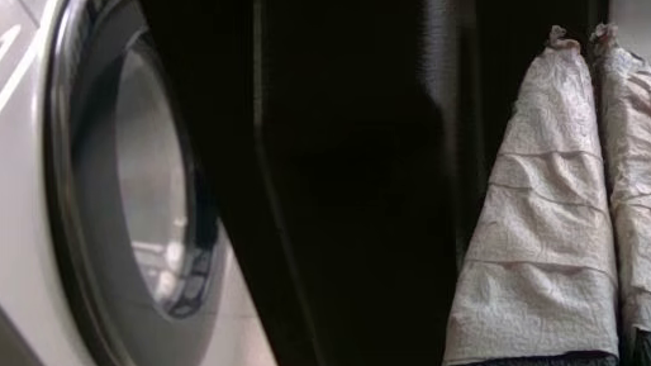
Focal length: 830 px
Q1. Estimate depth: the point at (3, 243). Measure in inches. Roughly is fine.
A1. Roughly 29 inches from the viewpoint.

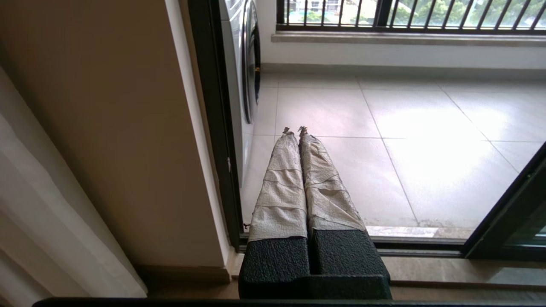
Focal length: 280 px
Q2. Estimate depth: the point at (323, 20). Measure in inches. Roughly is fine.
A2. Roughly 108 inches from the viewpoint.

